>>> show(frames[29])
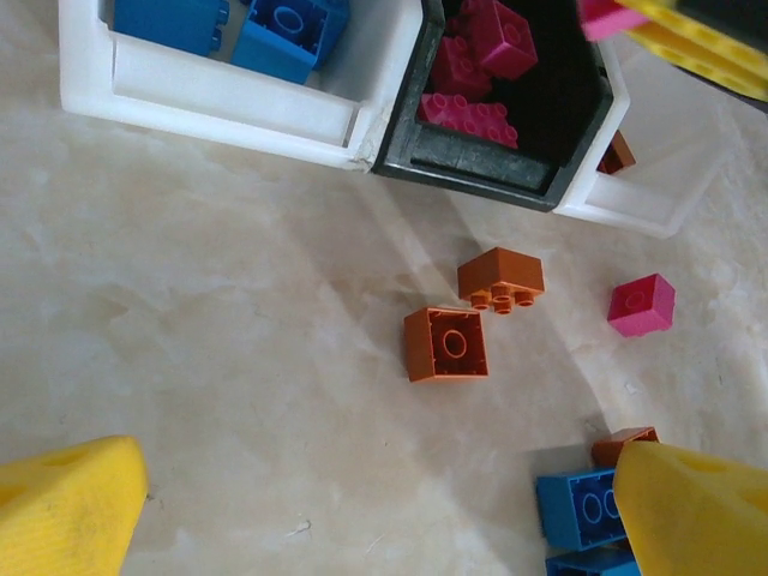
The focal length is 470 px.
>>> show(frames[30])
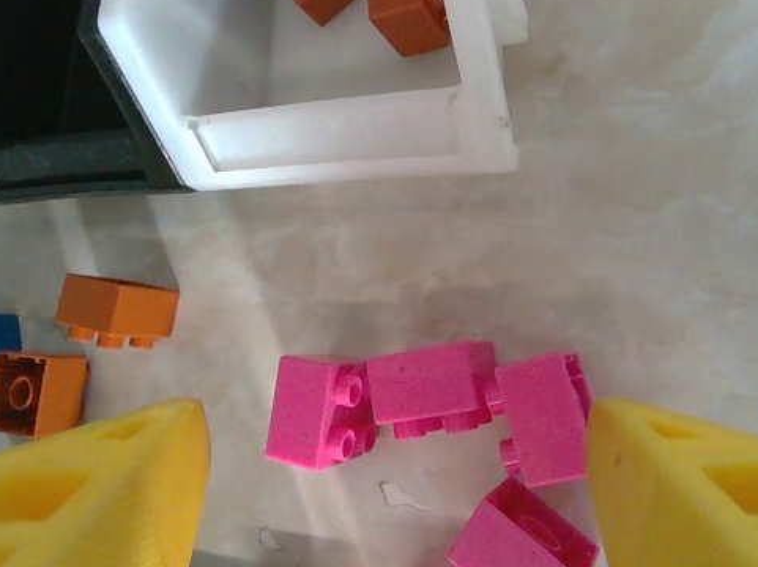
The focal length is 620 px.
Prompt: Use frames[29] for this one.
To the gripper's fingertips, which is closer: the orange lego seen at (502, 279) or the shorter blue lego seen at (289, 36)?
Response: orange lego

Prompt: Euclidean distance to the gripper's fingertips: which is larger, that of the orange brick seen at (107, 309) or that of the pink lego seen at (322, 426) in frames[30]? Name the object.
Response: orange brick

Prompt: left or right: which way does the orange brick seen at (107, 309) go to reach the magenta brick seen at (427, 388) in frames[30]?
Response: right

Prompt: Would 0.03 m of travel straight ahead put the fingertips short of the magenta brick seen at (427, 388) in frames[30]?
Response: yes

